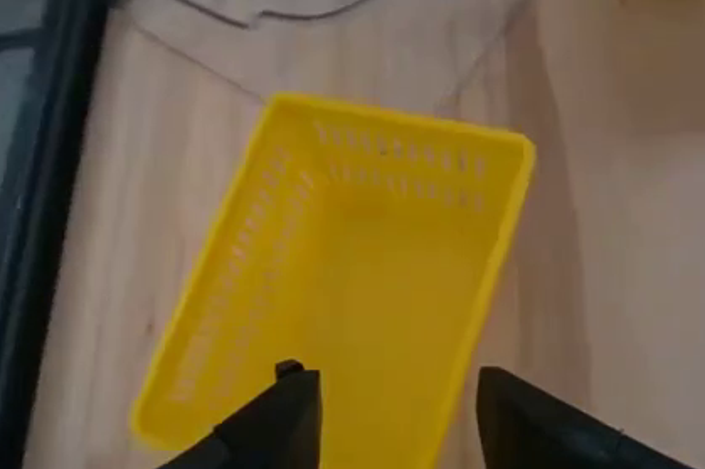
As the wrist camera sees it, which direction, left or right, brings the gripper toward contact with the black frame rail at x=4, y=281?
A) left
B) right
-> A) left
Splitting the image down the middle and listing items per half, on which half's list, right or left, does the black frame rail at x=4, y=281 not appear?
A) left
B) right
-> B) right
